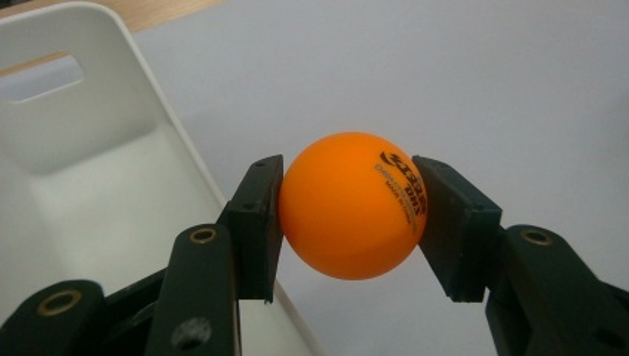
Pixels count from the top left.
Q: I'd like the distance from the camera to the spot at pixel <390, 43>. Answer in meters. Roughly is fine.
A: 0.31 meters
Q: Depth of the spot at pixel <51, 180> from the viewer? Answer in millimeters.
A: 212 millimeters
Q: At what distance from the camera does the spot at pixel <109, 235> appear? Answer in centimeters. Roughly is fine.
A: 21 centimeters
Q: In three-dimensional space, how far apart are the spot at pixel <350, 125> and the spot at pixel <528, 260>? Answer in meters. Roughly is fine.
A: 0.21 meters
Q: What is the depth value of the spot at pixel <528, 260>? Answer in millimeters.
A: 63 millimeters
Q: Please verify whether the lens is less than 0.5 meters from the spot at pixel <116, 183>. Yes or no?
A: Yes
